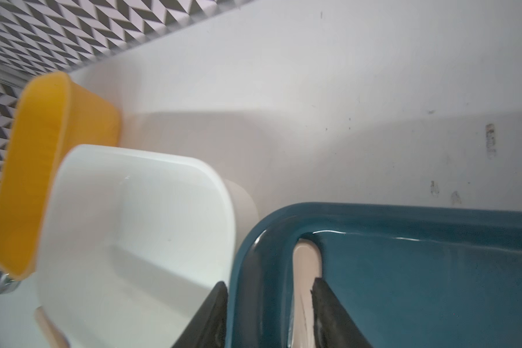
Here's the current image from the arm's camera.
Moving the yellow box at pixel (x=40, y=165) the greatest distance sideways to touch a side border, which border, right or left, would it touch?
right
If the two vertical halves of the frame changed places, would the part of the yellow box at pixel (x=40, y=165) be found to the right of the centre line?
yes
